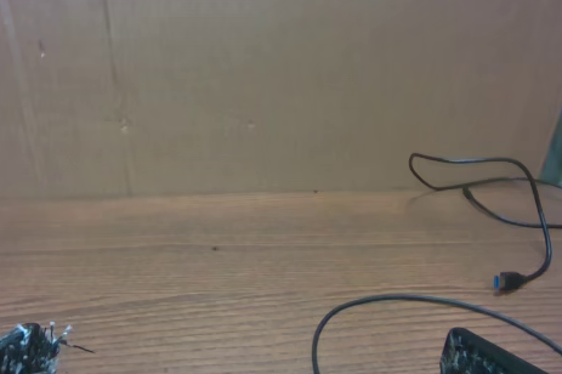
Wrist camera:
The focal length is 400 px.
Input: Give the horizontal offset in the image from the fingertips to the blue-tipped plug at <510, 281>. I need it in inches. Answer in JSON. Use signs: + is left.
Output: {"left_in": -10.5}
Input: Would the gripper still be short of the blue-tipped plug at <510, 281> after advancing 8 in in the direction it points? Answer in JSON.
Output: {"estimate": true}
